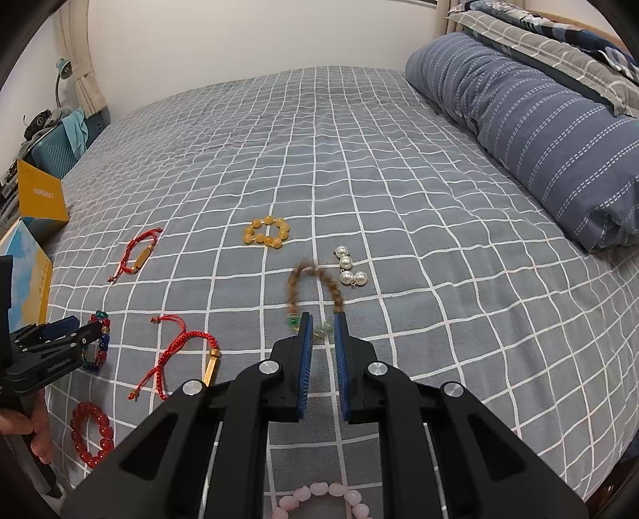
depth at point column 370, row 415:
0.06 meters.
point column 350, row 462 camera range:
0.12 meters.
proximity winner point column 493, row 152 vs point column 527, row 262:
Point column 527, row 262.
point column 421, row 168 depth:
0.35 meters.
nearer to lens (point column 342, row 267 / point column 236, row 231):
Point column 342, row 267.
point-to-point distance point column 421, row 168–point column 350, row 462:
0.39 meters.
true distance point column 370, row 415 to point column 527, row 262:
0.26 meters.
